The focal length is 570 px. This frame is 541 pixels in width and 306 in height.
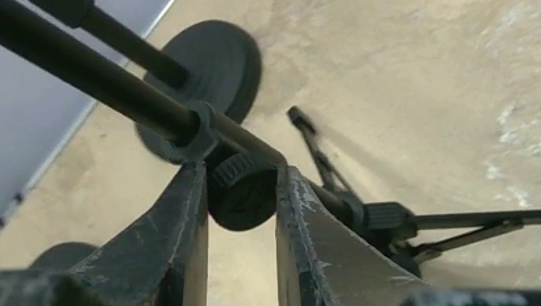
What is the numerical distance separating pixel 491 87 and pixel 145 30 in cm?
33.7

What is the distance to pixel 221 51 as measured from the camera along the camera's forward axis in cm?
39.3

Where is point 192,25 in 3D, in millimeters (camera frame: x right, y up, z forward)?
(-59, 96, 424)

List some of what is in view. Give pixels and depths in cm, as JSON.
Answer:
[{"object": "tripod stand", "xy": [63, 58], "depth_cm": 12.7}]

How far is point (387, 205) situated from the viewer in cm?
24.1

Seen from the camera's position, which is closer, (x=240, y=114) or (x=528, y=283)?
(x=528, y=283)

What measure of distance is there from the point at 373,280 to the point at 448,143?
0.223 meters

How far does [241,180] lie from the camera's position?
0.154 meters

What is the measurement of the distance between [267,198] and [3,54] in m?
0.415

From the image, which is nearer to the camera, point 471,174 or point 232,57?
point 471,174

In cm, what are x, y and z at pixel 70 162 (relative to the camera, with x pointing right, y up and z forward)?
(-16.9, -0.7, 47.7)

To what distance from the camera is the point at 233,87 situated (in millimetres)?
373

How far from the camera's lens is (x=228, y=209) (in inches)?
6.16

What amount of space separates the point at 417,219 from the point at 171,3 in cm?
33.8

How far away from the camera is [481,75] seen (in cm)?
29.0

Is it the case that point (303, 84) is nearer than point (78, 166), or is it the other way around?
point (303, 84)

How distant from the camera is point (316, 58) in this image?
0.360 metres

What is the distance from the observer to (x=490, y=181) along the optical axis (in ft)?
0.879
